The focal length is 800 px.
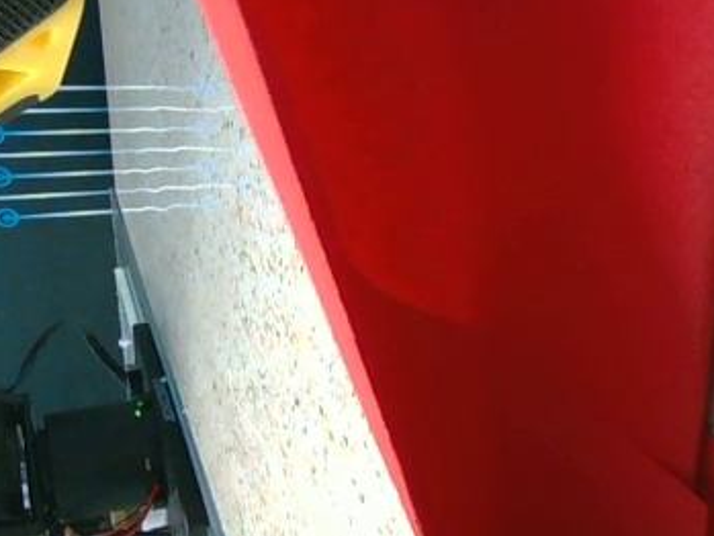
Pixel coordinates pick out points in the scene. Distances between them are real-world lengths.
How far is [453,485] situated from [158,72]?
0.33 meters

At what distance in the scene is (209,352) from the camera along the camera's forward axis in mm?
325

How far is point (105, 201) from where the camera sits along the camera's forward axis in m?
0.74

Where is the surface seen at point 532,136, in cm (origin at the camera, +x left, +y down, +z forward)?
(-1.5, -1.2, 7.0)

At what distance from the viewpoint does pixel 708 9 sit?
59 mm

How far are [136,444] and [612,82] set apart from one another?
0.44 metres

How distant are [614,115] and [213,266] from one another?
9.57 inches

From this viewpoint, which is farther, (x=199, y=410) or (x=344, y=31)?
(x=199, y=410)

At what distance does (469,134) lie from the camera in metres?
0.07

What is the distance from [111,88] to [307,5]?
1.992ft

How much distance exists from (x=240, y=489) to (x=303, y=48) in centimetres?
25.6

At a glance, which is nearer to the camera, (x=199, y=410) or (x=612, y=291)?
(x=612, y=291)

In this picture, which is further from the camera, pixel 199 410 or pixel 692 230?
pixel 199 410

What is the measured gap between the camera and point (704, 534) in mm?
67

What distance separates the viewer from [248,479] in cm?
28.0

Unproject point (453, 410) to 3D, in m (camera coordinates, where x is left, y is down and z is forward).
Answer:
(-0.010, 0.014, 0.078)

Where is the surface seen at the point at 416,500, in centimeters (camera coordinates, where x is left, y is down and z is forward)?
(-0.6, 2.3, 7.7)

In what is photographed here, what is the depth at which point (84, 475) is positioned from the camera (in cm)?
45.2

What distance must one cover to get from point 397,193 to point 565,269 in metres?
0.02

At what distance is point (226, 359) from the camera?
0.973ft

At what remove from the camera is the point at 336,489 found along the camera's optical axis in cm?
18.0
